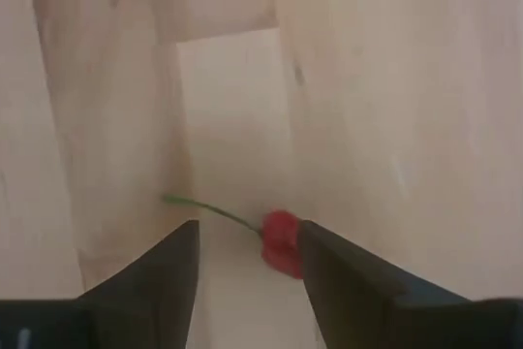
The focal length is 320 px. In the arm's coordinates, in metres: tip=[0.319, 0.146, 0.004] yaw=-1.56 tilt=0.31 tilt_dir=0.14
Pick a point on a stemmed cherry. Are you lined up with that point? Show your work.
Stemmed cherry: at (280, 240)
Where the gripper would land: (251, 220)
Offset right in the image: about 0.011 m
Offset up in the image: about -0.007 m
Image right, in the arm's axes = (cos(yaw), sin(yaw)) = (cos(-1.56), sin(-1.56)) = (0.011, -1.000)
Image up, in the arm's axes = (-sin(yaw), cos(yaw)) = (1.000, 0.011)
Move = offset right * image right + offset up * image up = 0.011 * (0.011, -1.000) + (-0.007) * (1.000, 0.011) = (-0.007, -0.011) m
Target = tip + move = (0.319, 0.146) + (-0.007, -0.011) = (0.312, 0.135) m
Length of the move = sqrt((-0.007)^2 + (-0.011)^2) = 0.013 m
Lined up (within 0.02 m)? 0.013 < 0.02, so yes
